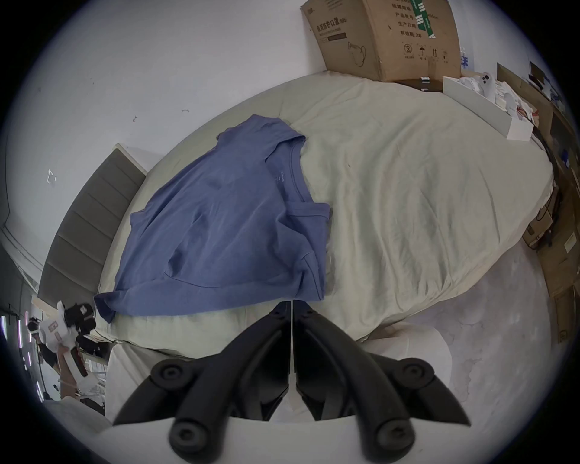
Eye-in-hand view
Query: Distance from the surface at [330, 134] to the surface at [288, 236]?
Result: 8.8in.
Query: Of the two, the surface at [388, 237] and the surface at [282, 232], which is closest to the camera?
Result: The surface at [388, 237].
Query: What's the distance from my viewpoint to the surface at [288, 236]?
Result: 7.7in.
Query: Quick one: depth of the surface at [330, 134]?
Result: 11.2in.
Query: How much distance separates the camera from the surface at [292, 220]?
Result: 8.2in.
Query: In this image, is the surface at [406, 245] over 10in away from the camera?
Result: No.
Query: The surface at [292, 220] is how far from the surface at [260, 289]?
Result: 3.6in.
